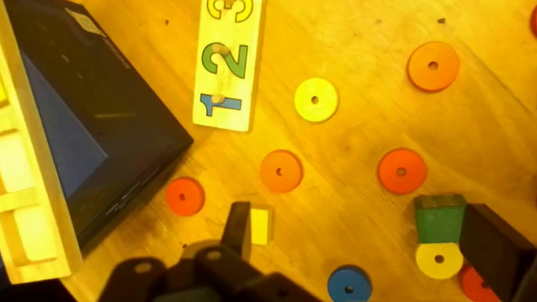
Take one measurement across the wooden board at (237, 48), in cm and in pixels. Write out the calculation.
True size ≈ 5.5 cm
Edge pixels: (198, 45), (259, 50)
Size in the image = √((259 - 198)² + (50 - 45)²) = 61 px
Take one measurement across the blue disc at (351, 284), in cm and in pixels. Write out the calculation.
True size ≈ 3.7 cm
Edge pixels: (328, 289), (369, 281)
Size in the image = √((369 - 328)² + (289 - 281)²) = 42 px
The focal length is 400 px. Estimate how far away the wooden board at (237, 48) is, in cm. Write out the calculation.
Distance = focal length · true size / size in the image = 400 · 5.5 / 61 = 36.1 cm
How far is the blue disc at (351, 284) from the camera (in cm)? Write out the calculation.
Distance = focal length · true size / size in the image = 400 · 3.7 / 42 = 35.2 cm
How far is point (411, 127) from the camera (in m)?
0.32
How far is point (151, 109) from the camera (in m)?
0.34
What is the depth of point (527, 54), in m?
0.29
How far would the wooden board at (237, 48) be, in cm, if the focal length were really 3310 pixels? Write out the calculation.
Distance = focal length · true size / size in the image = 3310 · 5.5 / 61 = 298.4 cm
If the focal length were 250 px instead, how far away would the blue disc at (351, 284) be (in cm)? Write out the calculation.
Distance = focal length · true size / size in the image = 250 · 3.7 / 42 = 22.0 cm
